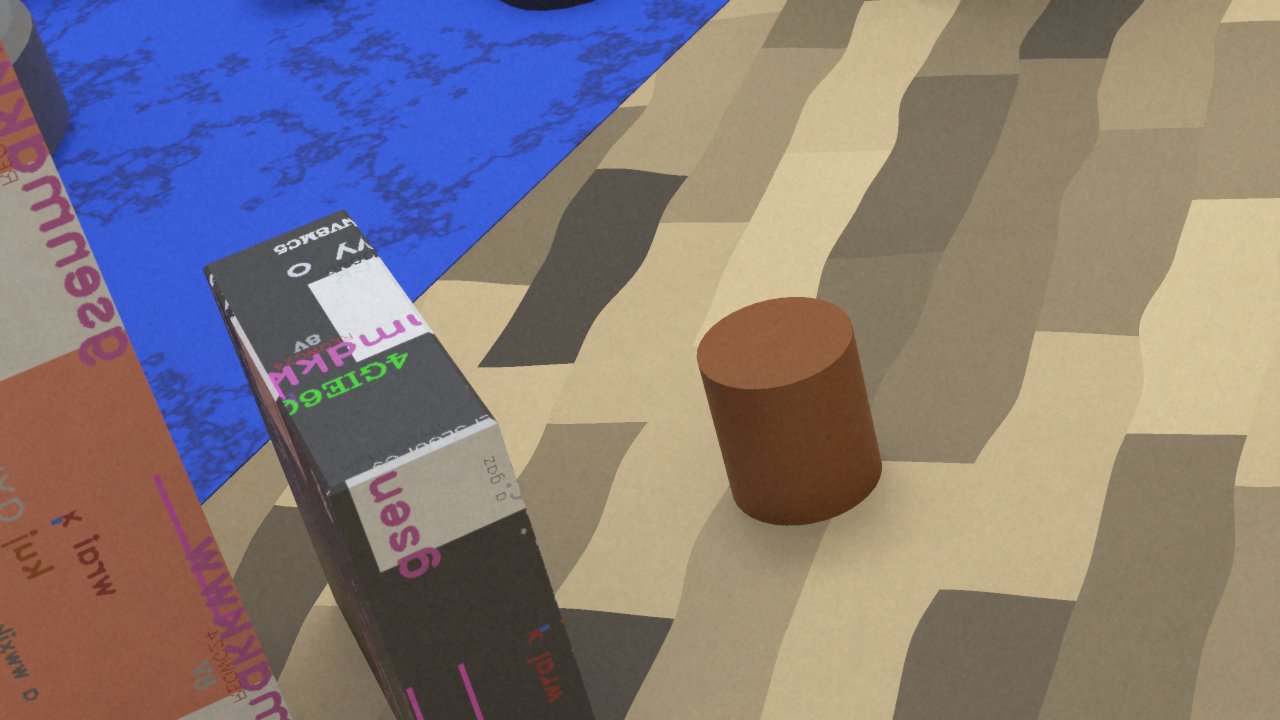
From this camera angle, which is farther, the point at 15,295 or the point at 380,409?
the point at 380,409

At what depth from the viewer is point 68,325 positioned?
0.299 meters

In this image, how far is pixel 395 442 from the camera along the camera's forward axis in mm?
311

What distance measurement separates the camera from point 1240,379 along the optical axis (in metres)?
0.400

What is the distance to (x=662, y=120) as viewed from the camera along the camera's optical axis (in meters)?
0.532

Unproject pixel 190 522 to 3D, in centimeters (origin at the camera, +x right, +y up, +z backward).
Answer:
(-6.4, -2.3, -31.9)

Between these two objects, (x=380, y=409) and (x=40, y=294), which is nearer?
(x=40, y=294)

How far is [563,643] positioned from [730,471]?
0.242 ft

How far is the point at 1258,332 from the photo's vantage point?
0.410 metres

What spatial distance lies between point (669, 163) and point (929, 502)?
14.8 centimetres

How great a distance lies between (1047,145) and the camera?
18.97 inches

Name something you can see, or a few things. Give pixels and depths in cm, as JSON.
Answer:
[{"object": "box", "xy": [398, 481], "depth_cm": 30.9}]

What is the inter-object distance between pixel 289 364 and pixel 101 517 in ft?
0.125

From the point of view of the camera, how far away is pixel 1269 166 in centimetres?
45.5

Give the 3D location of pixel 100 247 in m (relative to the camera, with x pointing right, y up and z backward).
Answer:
(-0.131, 0.027, -0.544)

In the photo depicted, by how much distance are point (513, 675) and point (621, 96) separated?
0.242 metres

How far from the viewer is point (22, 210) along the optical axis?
289mm

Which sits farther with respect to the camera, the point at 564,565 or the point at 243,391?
the point at 243,391
